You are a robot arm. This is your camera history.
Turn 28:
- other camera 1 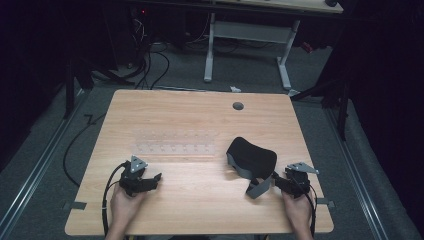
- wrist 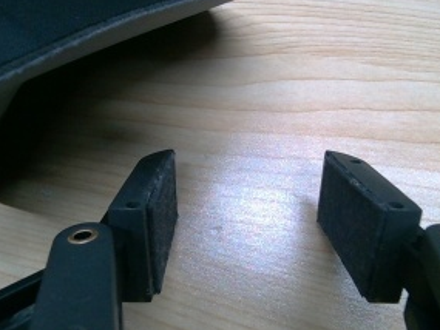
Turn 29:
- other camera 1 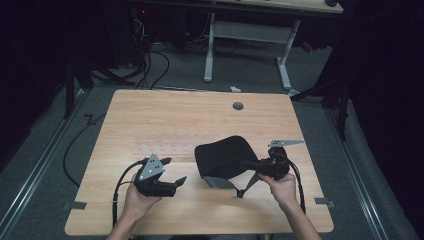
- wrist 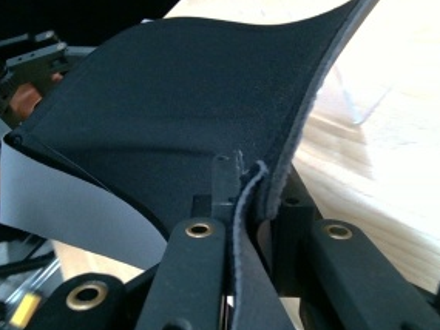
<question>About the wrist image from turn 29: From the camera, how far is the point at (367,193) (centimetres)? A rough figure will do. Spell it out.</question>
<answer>twenty-one centimetres</answer>
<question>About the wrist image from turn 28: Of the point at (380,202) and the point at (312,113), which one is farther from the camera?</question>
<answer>the point at (312,113)</answer>
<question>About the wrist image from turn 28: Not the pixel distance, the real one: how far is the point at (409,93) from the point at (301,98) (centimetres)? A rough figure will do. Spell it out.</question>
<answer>four centimetres</answer>
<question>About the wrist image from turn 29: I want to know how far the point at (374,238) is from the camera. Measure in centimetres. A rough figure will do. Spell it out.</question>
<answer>nineteen centimetres</answer>
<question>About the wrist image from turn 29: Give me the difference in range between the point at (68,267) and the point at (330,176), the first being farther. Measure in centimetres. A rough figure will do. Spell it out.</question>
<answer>eleven centimetres</answer>
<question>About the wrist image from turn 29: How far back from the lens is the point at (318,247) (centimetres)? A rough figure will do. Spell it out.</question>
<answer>seven centimetres</answer>
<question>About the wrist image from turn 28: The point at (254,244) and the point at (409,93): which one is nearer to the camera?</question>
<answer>the point at (254,244)</answer>
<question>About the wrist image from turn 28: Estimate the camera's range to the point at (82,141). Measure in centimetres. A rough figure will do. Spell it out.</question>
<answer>twelve centimetres</answer>
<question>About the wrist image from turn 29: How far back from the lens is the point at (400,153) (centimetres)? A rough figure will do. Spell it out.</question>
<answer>twenty-one centimetres</answer>
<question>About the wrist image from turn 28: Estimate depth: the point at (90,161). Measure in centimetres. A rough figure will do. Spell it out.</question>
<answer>twelve centimetres</answer>
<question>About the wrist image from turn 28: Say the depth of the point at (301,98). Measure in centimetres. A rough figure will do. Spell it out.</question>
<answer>thirteen centimetres</answer>
